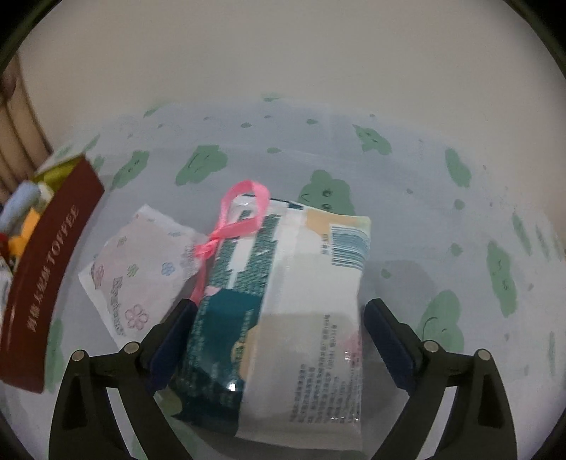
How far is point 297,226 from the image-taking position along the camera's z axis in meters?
0.112

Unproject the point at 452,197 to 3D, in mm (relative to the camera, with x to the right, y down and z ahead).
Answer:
(182, -45, 174)

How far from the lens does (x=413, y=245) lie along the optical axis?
0.141 meters

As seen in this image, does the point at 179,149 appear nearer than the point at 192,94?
Yes

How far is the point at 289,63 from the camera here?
8.53 inches

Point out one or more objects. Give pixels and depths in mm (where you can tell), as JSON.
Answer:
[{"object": "small white floral-print packet", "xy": [138, 268]}, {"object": "pink ribbon bow", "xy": [240, 219], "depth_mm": 114}]

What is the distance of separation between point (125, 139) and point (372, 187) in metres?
0.337

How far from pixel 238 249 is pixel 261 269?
0.016 m

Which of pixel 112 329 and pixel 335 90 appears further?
pixel 335 90

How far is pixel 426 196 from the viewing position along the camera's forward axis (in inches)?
6.75

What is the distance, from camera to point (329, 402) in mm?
68

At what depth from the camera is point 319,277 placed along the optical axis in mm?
98

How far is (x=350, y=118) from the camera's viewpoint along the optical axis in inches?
9.71

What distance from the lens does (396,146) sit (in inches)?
8.51

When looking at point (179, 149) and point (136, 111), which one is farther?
point (136, 111)

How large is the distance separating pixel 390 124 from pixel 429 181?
117mm

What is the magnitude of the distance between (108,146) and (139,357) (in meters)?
0.337

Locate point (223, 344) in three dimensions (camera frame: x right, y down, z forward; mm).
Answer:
(-24, 44, 82)
